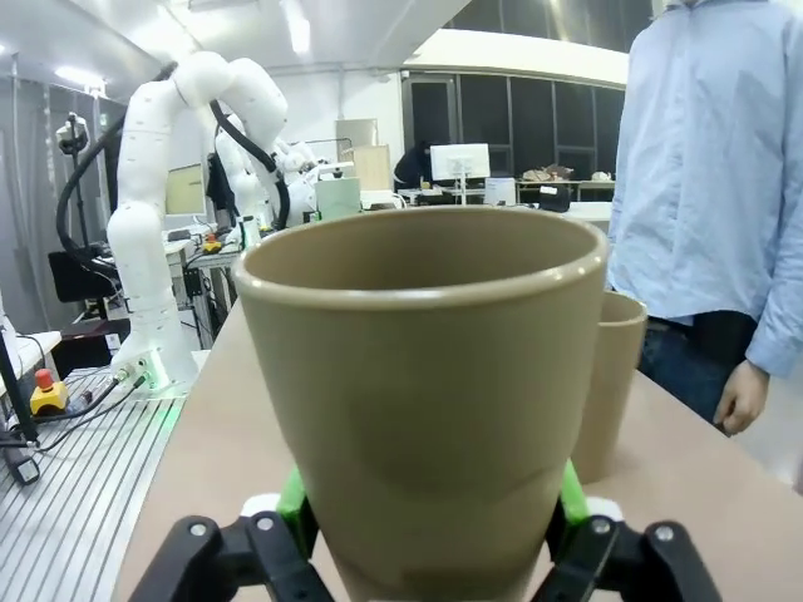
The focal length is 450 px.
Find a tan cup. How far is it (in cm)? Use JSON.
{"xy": [430, 448], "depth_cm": 6.9}
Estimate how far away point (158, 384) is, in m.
0.848
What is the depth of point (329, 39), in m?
4.198
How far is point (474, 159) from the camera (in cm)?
476.9
